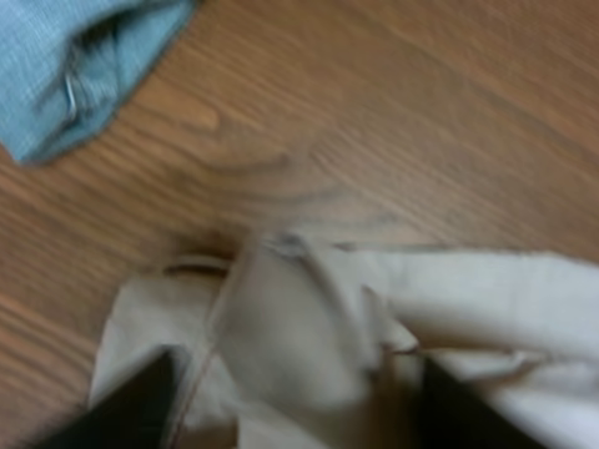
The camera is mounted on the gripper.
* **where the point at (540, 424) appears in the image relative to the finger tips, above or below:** Below.
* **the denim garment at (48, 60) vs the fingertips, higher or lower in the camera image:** Higher.
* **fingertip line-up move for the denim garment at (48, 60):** 9.1 centimeters to the left, then 6.2 centimeters up.
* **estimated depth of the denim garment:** 14.6 centimeters.
